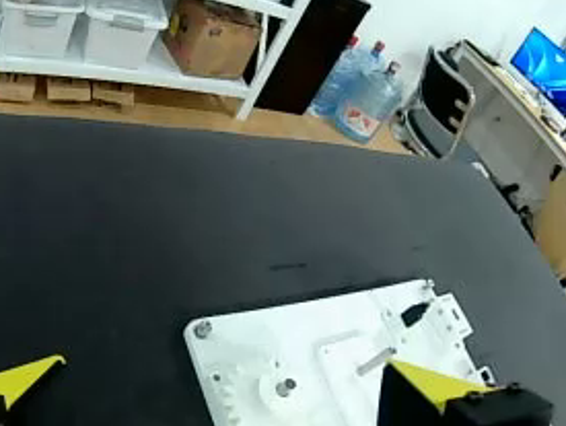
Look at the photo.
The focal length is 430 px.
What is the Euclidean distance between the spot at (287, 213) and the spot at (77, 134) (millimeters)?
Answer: My estimate is 222 mm.
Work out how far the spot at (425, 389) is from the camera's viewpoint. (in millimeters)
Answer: About 92 mm from the camera.
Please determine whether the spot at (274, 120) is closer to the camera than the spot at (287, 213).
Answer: no
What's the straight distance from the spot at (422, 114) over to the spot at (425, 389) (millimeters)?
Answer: My estimate is 1458 mm.
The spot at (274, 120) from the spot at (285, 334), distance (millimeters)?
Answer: The distance is about 1732 mm.
